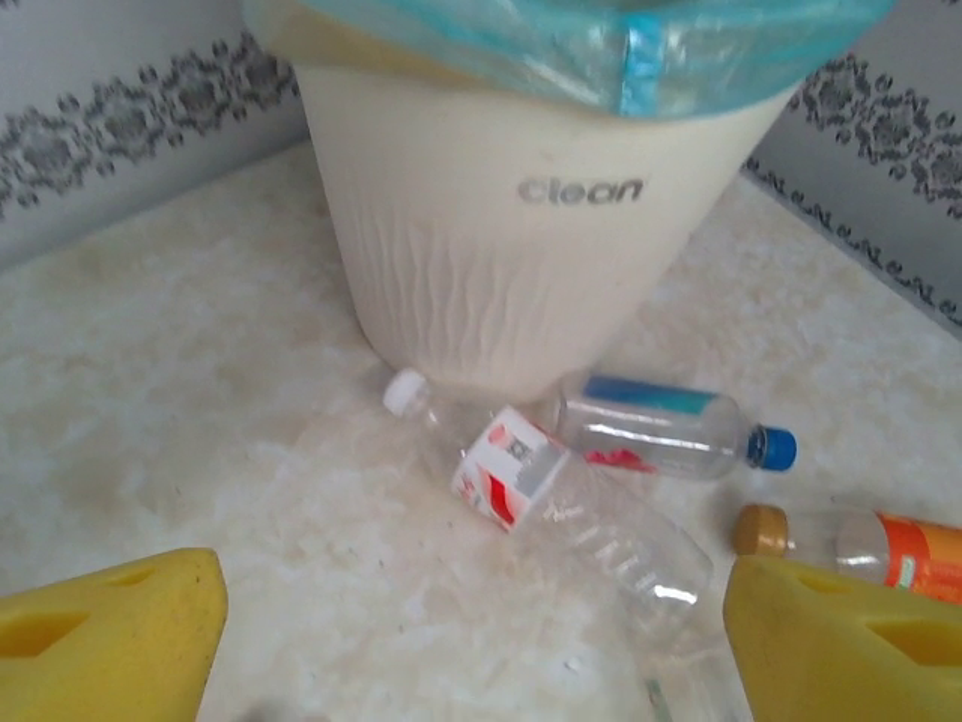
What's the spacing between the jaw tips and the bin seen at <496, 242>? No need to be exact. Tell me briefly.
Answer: roughly 19 centimeters
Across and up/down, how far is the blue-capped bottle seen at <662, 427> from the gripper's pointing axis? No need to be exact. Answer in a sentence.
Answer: Go 12 centimeters right and 13 centimeters down.
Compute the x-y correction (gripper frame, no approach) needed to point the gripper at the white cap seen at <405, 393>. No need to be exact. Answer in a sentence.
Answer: Shift 5 centimeters left and 12 centimeters down.
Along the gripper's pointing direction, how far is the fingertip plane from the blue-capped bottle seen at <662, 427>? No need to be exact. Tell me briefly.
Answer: The blue-capped bottle seen at <662, 427>: 26 centimeters.
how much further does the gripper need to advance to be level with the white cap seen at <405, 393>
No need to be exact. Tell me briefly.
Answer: Approx. 27 centimeters.
